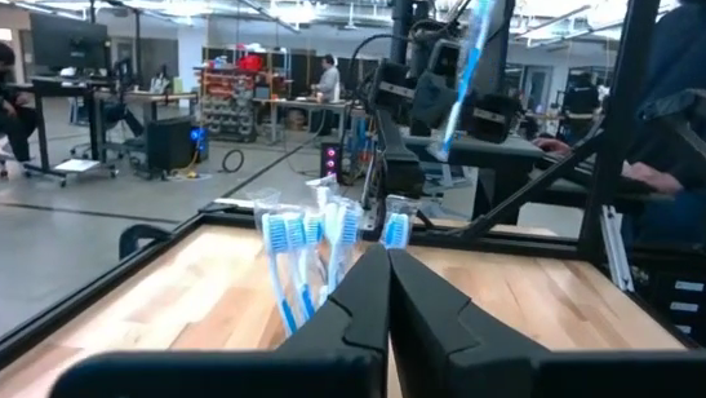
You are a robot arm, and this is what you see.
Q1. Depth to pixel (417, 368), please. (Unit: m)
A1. 0.08m

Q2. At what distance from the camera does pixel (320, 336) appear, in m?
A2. 0.06m

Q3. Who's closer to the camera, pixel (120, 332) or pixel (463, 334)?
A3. pixel (463, 334)

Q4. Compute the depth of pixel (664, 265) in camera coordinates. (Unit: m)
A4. 0.77m

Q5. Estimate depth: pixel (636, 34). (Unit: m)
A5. 0.63m

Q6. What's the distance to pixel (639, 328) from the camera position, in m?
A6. 0.54m

